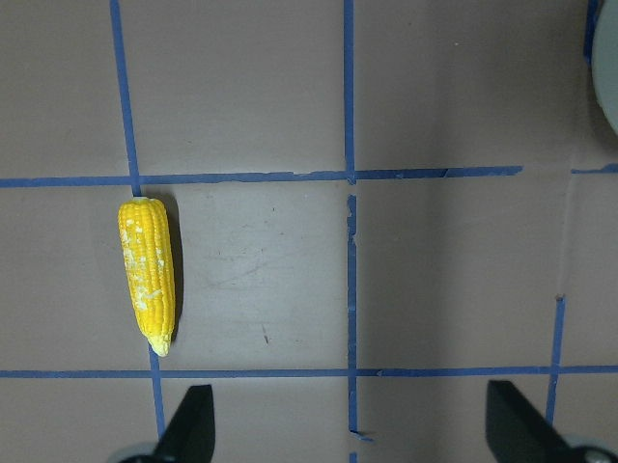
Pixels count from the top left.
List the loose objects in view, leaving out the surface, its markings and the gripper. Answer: A long yellow corn-like object, a pale rounded object
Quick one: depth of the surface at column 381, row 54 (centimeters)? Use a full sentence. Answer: The distance from the camera to the surface at column 381, row 54 is 45.4 cm.
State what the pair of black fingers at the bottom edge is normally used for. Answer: They are normally used for grasping and holding objects.
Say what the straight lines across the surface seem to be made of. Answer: They seem to be made of strips of blue adhesive tape.
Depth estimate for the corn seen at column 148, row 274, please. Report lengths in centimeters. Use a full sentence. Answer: The depth of the corn seen at column 148, row 274 is 46.4 cm.
